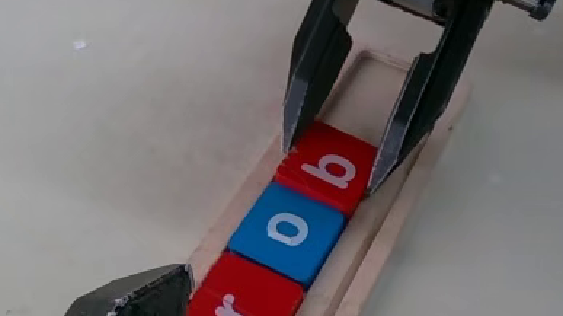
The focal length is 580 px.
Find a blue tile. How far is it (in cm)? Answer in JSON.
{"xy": [290, 232], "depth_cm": 19.9}
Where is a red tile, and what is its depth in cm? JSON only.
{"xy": [242, 309], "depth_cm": 18.3}
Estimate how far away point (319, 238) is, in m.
0.199
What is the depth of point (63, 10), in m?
0.260
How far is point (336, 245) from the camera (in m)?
0.203
